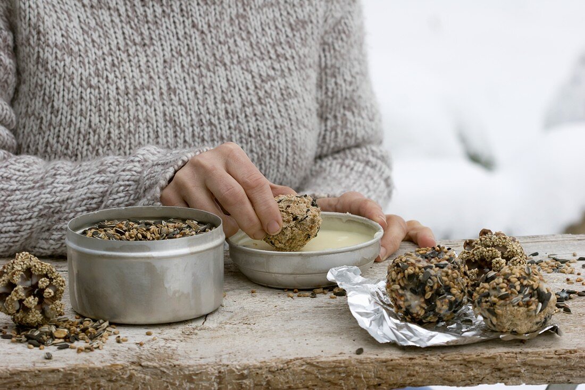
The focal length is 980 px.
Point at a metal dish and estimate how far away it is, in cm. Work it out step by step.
Location: (145, 270)
Edge pixels: (69, 270), (222, 269)
Size in pixels = sqrt((222 - 69)^2 + (270 - 269)^2) = 153 px
Physical size: about 12.9 cm
Depth = focal length * physical size / size in pixels = 980 * 12.9 / 153 = 82.6 cm
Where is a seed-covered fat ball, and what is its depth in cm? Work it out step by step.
Location: (427, 284)
Edge pixels: (386, 290), (468, 279)
Size in pixels = sqrt((468 - 386)^2 + (290 - 279)^2) = 83 px
Physical size: about 6.8 cm
Depth = focal length * physical size / size in pixels = 980 * 6.8 / 83 = 80.3 cm
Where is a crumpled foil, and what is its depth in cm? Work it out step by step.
Location: (408, 332)
Edge pixels: (327, 278), (559, 333)
Size in pixels = sqrt((559 - 327)^2 + (333 - 278)^2) = 238 px
Physical size: about 19.9 cm
Depth = focal length * physical size / size in pixels = 980 * 19.9 / 238 = 81.9 cm
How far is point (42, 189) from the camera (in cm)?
107.5
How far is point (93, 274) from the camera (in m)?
0.823
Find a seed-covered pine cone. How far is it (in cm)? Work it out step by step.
Location: (491, 254)
Edge pixels: (466, 262), (520, 245)
Size in pixels = sqrt((520 - 466)^2 + (262 - 245)^2) = 57 px
Physical size: about 5.2 cm
Depth = focal length * physical size / size in pixels = 980 * 5.2 / 57 = 89.4 cm
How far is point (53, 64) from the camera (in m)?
1.180
